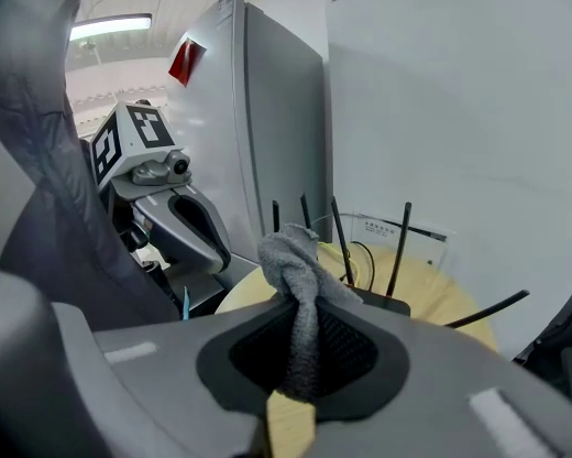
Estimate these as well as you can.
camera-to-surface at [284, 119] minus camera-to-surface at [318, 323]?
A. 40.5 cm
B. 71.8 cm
A. 40.5 cm

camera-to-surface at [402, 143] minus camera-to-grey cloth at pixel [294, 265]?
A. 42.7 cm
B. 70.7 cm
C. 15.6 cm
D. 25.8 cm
D. 25.8 cm

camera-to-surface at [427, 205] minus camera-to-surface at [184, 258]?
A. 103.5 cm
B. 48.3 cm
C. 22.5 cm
C. 22.5 cm

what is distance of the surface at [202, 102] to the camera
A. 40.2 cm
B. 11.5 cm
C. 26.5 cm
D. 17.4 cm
A. 40.2 cm

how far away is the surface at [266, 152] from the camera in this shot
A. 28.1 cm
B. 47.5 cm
B. 47.5 cm

